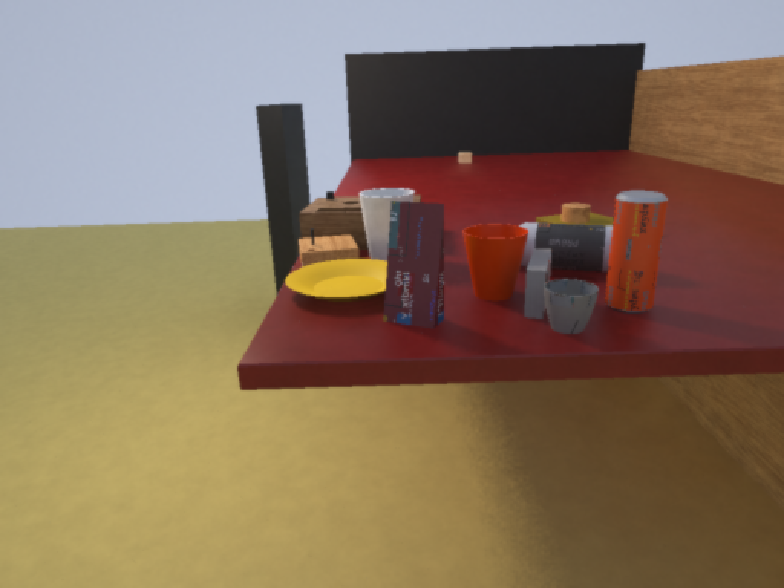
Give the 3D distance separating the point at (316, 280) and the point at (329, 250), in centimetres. 7.7 centimetres.
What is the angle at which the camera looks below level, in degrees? 20 degrees.
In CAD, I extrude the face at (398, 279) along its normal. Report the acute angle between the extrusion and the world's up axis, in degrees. 77 degrees.
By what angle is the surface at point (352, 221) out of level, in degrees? 88 degrees.
